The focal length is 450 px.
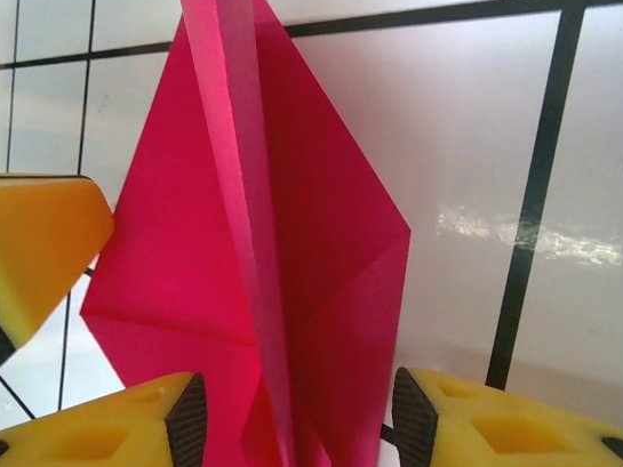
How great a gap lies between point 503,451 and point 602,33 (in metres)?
0.076

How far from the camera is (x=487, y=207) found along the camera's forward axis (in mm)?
97

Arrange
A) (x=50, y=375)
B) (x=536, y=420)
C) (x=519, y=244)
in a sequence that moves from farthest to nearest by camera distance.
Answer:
(x=50, y=375)
(x=519, y=244)
(x=536, y=420)

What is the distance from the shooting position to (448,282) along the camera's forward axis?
103 mm

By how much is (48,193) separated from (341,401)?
8.1 cm

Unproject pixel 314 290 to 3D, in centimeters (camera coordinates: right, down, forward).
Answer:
(0.1, 1.3, 10.6)

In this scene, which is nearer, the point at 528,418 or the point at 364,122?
the point at 528,418

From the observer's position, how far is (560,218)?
0.089 metres

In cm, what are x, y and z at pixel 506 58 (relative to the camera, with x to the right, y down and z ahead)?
(4.0, -3.6, 9.4)

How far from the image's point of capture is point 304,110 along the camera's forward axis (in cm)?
11.2

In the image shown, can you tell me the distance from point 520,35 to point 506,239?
0.041 meters

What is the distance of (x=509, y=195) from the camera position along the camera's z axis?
0.094 m

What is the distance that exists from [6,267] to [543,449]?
101 millimetres

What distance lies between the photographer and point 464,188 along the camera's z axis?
100 millimetres

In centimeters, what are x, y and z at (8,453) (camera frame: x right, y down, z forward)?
(-4.2, 3.0, 6.0)

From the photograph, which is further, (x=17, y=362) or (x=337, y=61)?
(x=17, y=362)

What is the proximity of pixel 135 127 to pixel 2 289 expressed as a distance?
0.361ft

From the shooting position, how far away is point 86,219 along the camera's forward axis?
0.352ft

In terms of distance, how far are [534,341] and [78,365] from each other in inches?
8.10

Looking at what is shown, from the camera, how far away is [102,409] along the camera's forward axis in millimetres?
73

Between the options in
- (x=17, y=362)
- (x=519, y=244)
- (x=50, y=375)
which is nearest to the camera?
(x=519, y=244)

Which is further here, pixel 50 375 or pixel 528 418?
pixel 50 375

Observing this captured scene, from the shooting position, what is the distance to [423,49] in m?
0.105
